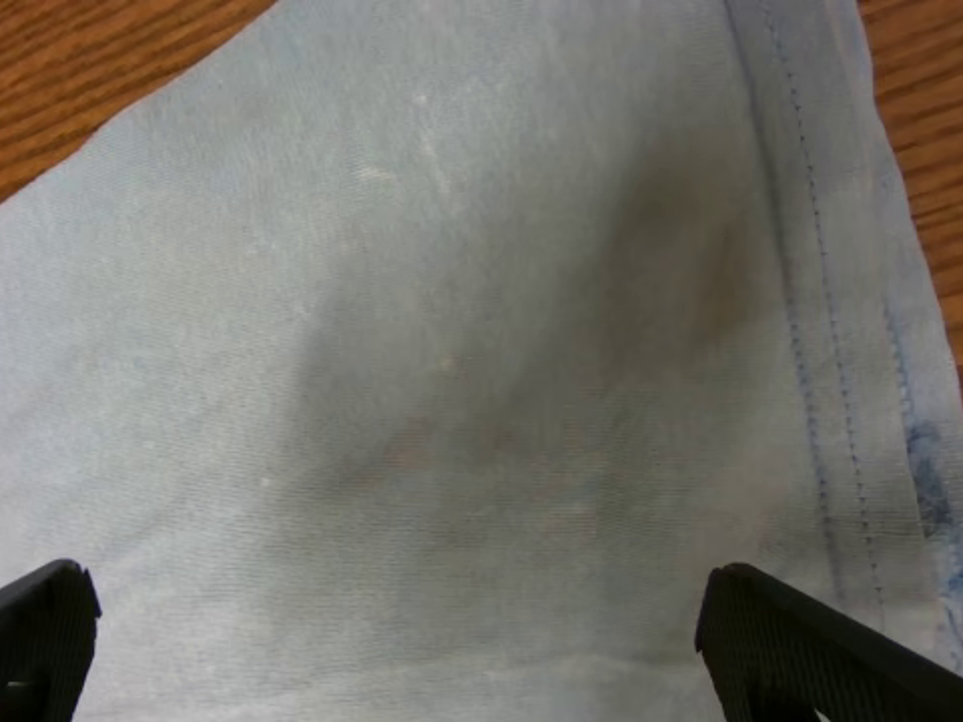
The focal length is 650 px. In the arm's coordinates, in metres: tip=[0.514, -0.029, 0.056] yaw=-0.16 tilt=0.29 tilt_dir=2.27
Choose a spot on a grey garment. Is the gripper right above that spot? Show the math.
Grey garment: pixel (436, 347)
Where the gripper would land: (454, 450)
Error right in the image ≈ -0.005 m
Error up in the image ≈ 0.024 m
Image right, in the arm's axes = (cos(yaw), sin(yaw)) = (cos(-0.16), sin(-0.16)) = (0.987, -0.159)
Image up, in the arm's axes = (-sin(yaw), cos(yaw)) = (0.159, 0.987)
Move = error right × image right + error up × image up = -0.005 × (0.987, -0.159) + 0.024 × (0.159, 0.987) = (-0.001, 0.024) m
Target = tip + move = (0.514, -0.029) + (-0.001, 0.024) = (0.513, -0.005) m
Distance to move = √((-0.001)² + 0.024²) = 0.024 m
Lined up (within 0.02 m)? 0.024 ≥ 0.02, so no
